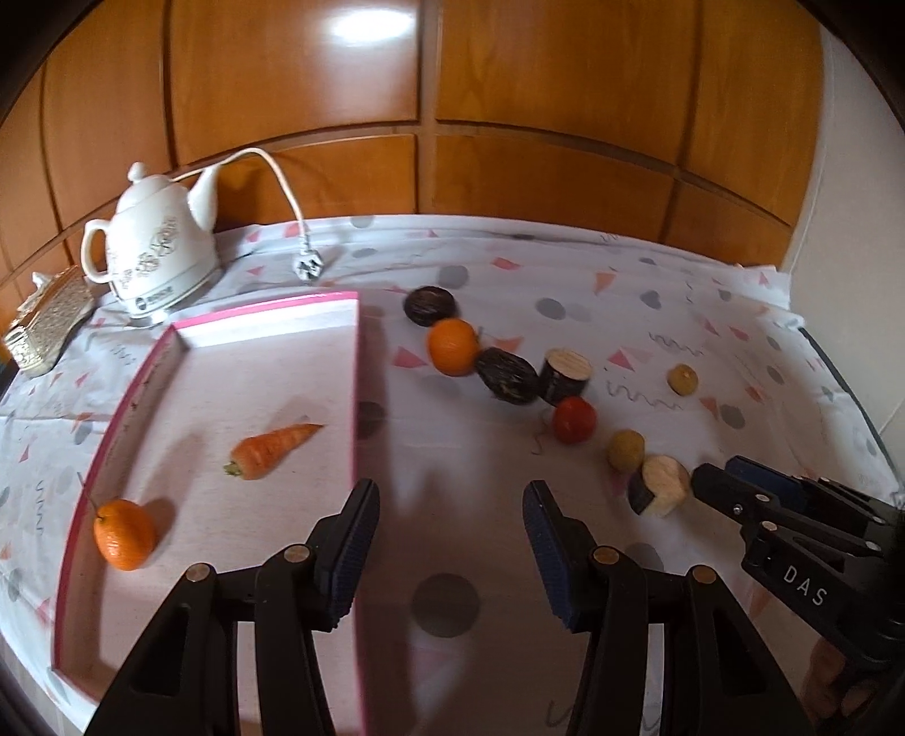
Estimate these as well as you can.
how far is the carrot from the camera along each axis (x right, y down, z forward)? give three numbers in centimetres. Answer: (-10.3, 3.3, 16.4)
